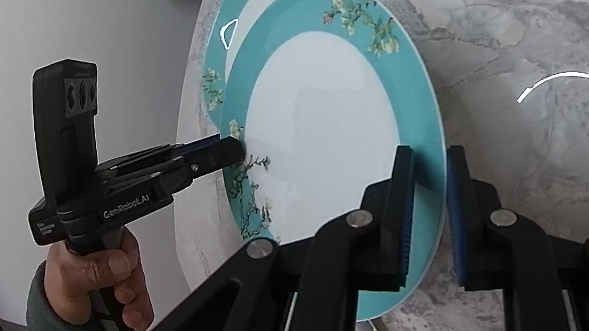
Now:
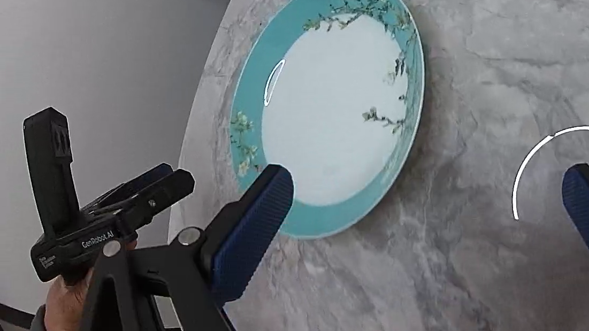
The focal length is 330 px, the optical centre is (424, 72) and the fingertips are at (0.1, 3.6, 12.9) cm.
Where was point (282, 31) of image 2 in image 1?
[232, 5]
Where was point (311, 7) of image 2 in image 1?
out of view
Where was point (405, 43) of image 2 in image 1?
out of view
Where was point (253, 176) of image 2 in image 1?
[219, 109]
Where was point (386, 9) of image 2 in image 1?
out of view
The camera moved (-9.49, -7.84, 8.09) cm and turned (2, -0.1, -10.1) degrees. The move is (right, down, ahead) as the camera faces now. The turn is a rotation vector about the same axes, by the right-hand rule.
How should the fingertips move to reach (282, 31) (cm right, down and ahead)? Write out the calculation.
Match in image 1: (232, 5)
Lens distortion: too large to triangulate
Depth ≈ 30.2 cm
Right of the camera ≈ -14.0 cm
Down from the camera ≈ -4.0 cm
From the fingertips = (right, down, depth) − fingertips = (-14.0, -4.0, 30.2) − (0.1, 3.6, 12.9) = (-14.1, -7.6, 17.3) cm
Would the fingertips close on that exact spot? no
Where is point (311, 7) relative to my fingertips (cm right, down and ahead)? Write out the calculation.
Match in image 1: out of view, so can't triangulate
Depth ≈ 28.9 cm
Right of the camera ≈ -10.5 cm
Down from the camera ≈ -6.0 cm
From the fingertips = (right, down, depth) − fingertips = (-10.5, -6.0, 28.9) − (0.1, 3.6, 12.9) = (-10.6, -9.6, 16.0) cm
Would the fingertips close on that exact spot? no
